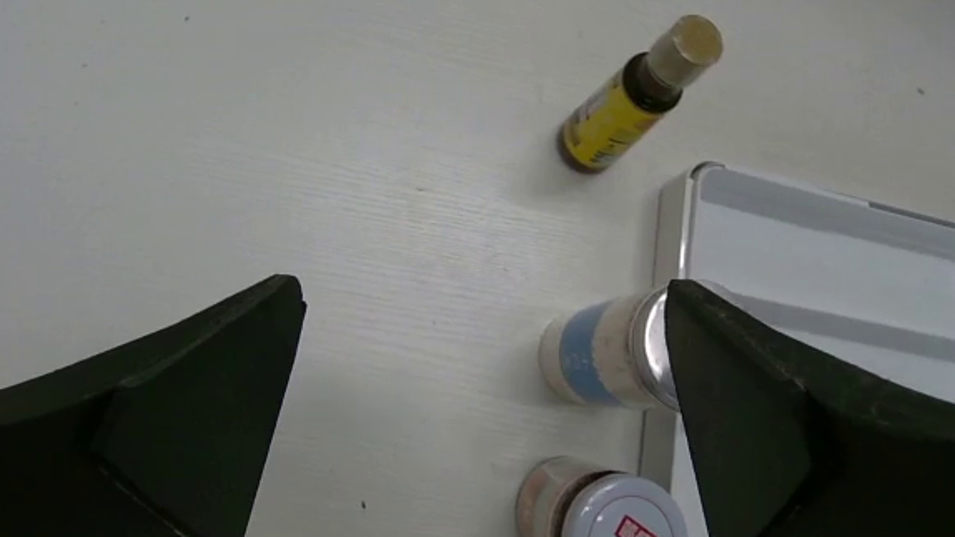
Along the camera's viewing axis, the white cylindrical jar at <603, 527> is 302 mm out.
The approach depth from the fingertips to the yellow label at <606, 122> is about 207 mm.
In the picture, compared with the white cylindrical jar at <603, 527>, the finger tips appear higher.
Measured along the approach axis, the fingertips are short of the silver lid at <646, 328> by 59 mm.
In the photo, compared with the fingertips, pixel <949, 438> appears lower.
